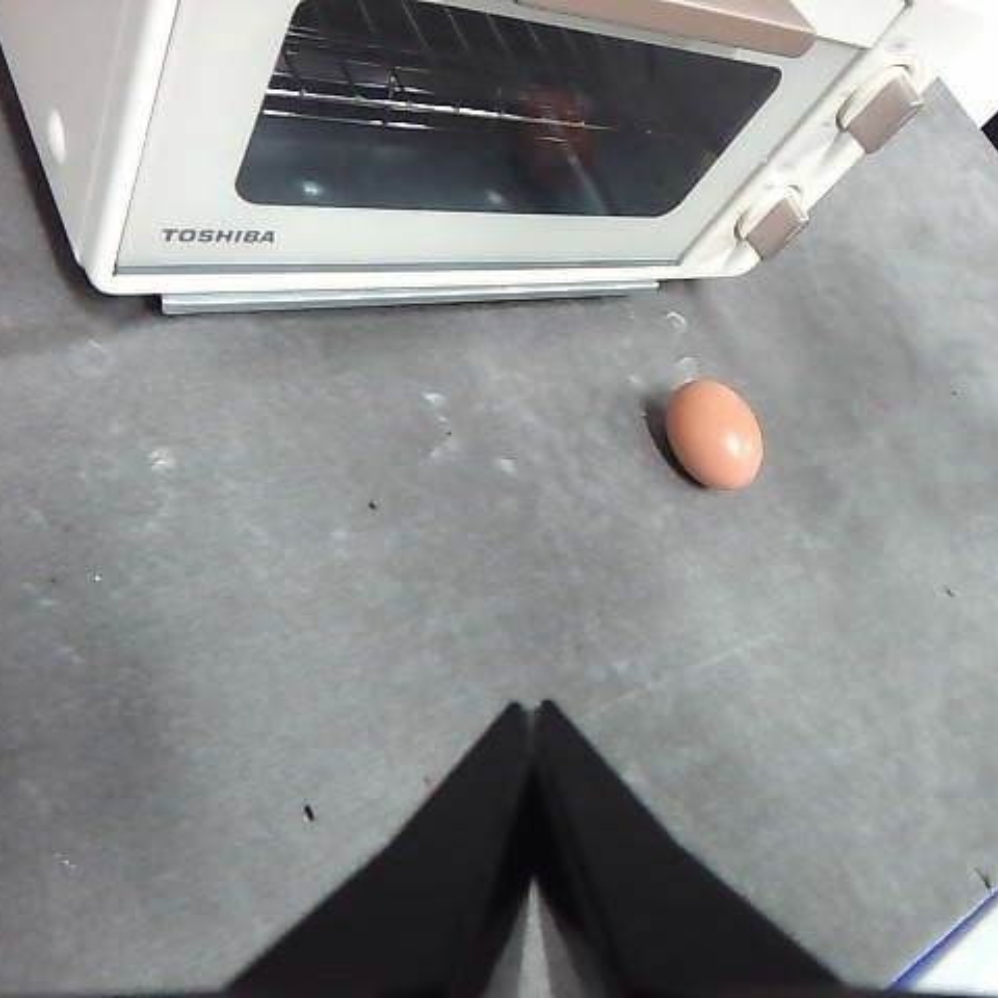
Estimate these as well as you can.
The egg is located 36.3 cm from the end effector's fingertips.
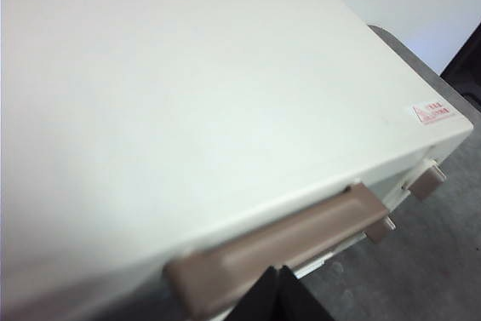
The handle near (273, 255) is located 6.0 cm from the end effector's fingertips.
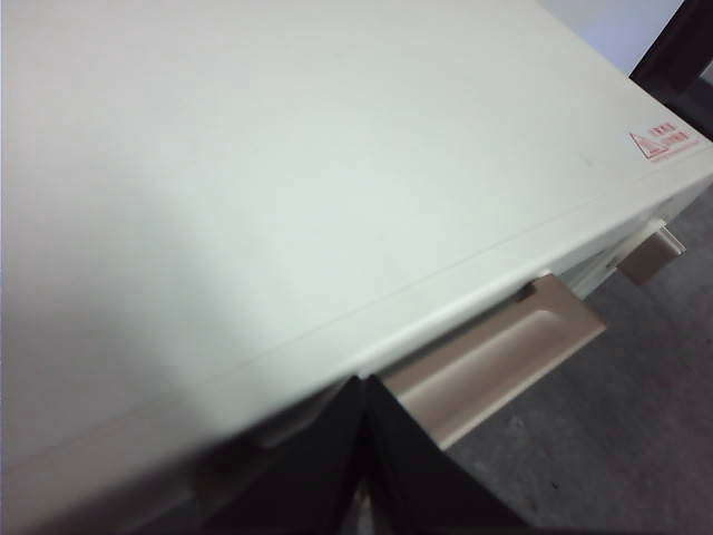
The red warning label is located 19.6 cm from the end effector's fingertips.
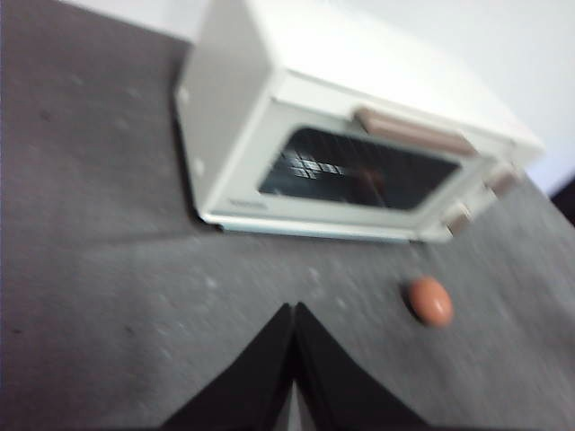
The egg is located 39.4 cm from the end effector's fingertips.
